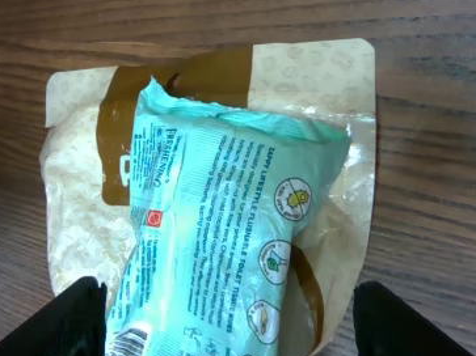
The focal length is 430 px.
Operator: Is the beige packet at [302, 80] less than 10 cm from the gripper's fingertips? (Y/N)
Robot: Y
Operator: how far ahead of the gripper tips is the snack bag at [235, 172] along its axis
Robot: 4.1 cm
